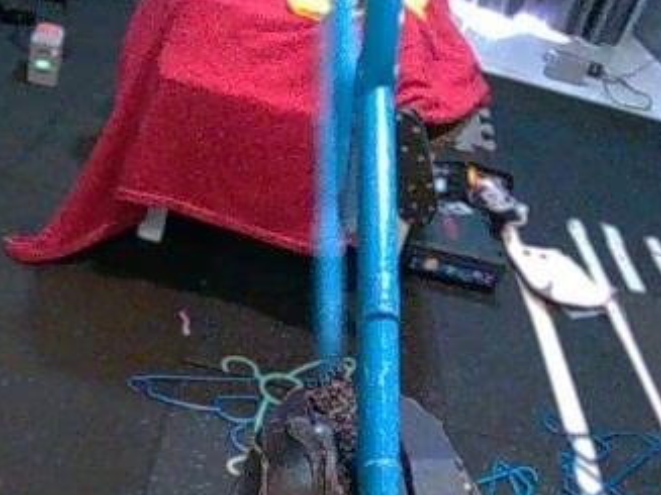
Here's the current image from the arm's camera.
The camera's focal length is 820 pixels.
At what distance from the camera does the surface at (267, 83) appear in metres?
By my estimate, the surface at (267, 83) is 1.26 m from the camera.

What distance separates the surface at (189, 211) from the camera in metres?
The depth of the surface at (189, 211) is 1.27 m.

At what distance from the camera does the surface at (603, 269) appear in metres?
The scene depth at the surface at (603, 269) is 1.96 m.

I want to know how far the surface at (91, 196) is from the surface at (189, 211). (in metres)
A straight line from the surface at (91, 196) to the surface at (189, 211) would be 0.18 m long.

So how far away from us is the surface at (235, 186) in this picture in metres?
The surface at (235, 186) sits 1.27 m from the camera.

